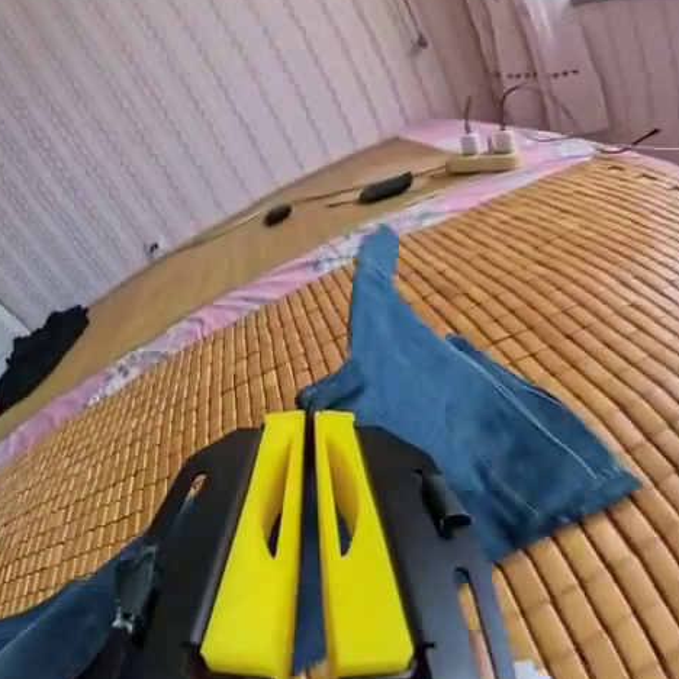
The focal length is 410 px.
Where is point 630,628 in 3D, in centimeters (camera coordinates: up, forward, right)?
(-20.1, 20.7, 22.4)

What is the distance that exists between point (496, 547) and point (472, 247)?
0.563 m

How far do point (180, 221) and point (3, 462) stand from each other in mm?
1370

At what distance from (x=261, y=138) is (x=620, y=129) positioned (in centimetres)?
154.3

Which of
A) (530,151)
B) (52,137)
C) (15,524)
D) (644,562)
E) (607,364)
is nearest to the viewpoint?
(644,562)

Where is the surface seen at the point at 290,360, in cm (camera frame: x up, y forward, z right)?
(-3.5, 68.2, -8.2)

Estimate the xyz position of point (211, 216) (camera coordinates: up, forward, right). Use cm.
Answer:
(61.9, 193.1, -62.1)

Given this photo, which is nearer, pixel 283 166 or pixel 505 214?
pixel 505 214

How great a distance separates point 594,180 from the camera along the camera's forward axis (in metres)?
0.775

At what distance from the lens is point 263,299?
36.83 inches

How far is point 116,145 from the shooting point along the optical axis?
5.386 feet

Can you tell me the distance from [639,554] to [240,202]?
2016mm

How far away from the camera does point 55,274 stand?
1846 mm

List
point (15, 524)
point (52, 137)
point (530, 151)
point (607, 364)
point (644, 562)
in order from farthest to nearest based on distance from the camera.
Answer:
1. point (52, 137)
2. point (530, 151)
3. point (15, 524)
4. point (607, 364)
5. point (644, 562)

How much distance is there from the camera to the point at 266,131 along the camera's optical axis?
178.9 centimetres

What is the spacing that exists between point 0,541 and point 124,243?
160.7 cm

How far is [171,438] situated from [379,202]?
2.786ft

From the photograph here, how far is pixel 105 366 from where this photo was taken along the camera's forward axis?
110.1cm

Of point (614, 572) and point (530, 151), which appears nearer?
point (614, 572)

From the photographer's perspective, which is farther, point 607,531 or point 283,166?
point 283,166

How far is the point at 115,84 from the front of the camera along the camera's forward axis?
59.08 inches

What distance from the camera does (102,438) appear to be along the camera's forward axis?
29.93 inches

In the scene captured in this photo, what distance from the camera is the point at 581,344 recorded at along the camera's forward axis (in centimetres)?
45.0
